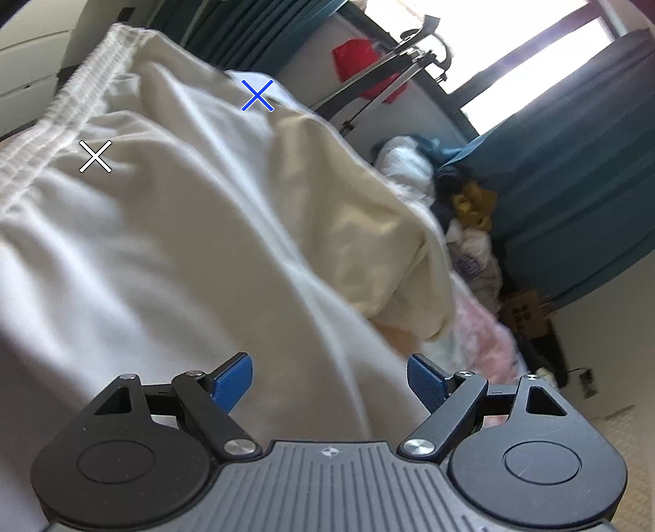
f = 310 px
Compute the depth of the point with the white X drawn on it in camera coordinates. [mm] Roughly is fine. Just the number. 183
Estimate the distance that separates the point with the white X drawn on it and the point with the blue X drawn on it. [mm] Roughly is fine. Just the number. 217
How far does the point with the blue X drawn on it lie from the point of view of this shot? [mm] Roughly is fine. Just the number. 324
